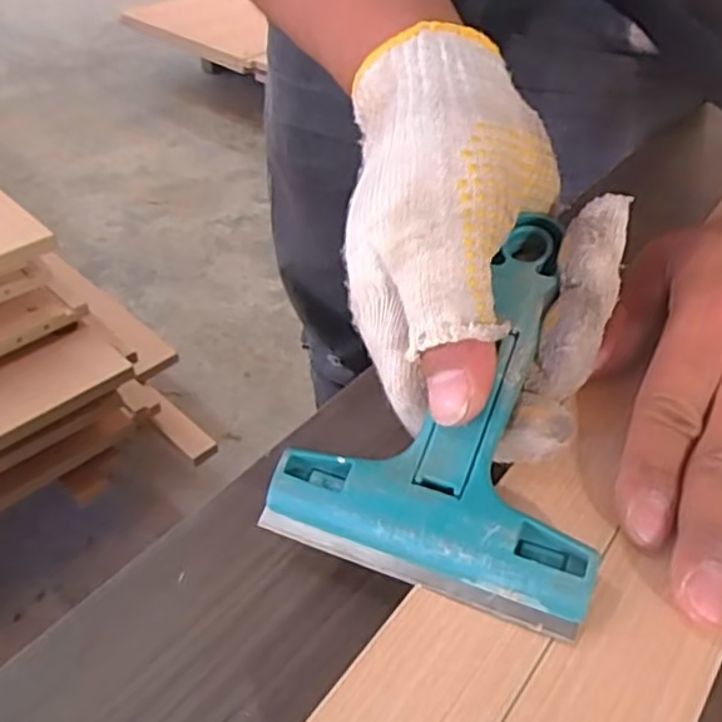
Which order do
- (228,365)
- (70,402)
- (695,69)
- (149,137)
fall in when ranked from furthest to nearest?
(149,137), (228,365), (70,402), (695,69)

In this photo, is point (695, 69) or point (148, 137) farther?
point (148, 137)

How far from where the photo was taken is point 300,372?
4.121 feet

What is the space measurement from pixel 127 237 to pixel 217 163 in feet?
1.171

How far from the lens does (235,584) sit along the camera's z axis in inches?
9.33

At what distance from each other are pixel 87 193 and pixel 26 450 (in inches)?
41.87

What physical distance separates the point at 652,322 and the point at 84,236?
57.20 inches

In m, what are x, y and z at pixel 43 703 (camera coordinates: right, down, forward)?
(-0.091, 0.099, 0.208)

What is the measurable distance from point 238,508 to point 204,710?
0.069 m

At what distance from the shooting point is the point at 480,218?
0.227 m

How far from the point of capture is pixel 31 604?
91.2 cm

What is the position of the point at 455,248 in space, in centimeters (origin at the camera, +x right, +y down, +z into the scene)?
(3.0, -3.5, 22.6)

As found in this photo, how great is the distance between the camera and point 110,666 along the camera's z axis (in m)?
0.216

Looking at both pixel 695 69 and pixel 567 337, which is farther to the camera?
pixel 695 69

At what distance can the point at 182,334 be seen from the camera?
132.7 centimetres

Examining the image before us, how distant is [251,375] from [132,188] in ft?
2.384

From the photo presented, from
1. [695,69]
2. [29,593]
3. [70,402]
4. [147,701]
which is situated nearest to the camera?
[147,701]

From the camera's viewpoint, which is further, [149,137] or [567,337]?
[149,137]

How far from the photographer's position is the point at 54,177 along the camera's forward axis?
5.599ft

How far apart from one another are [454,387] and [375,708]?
9.5 centimetres

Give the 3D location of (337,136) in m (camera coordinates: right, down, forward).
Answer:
(-0.019, -0.182, 0.584)

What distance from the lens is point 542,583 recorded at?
0.679 ft

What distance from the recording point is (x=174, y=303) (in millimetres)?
1396
